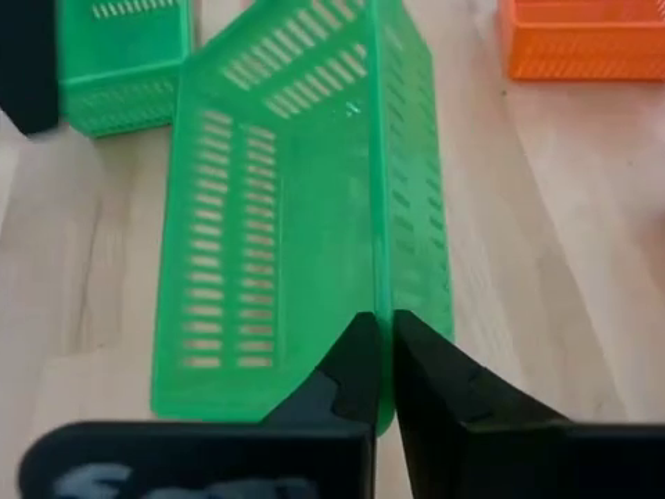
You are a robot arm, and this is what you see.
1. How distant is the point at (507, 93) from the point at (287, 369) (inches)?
10.4 inches
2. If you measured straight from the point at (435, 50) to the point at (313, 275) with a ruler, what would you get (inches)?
9.8 inches
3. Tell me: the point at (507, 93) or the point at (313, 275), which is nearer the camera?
the point at (313, 275)
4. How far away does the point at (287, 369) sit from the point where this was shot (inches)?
7.9 inches
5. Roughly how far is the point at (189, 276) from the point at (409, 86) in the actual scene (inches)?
4.6 inches
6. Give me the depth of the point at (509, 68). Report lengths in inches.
12.9 inches
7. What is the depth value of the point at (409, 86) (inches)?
6.0 inches
